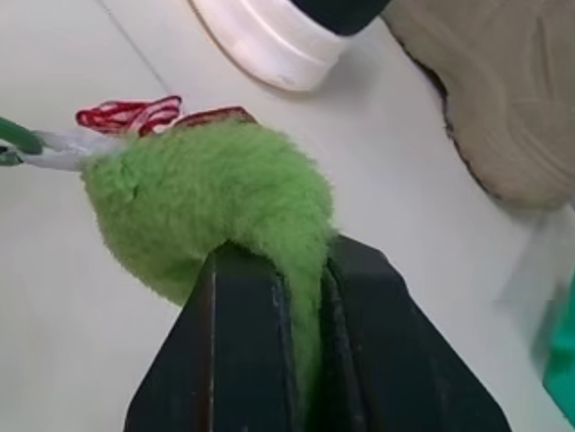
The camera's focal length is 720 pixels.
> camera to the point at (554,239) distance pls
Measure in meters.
Approx. 0.544 meters.
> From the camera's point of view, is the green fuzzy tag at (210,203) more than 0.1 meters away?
No.
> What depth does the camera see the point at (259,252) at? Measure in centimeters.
Approx. 8.1 centimeters.
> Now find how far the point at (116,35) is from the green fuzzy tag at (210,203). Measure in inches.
Approx. 8.5 inches.
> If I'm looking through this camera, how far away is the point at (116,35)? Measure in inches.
Approx. 11.1 inches.
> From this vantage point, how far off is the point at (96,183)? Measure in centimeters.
Approx. 10.1 centimeters.
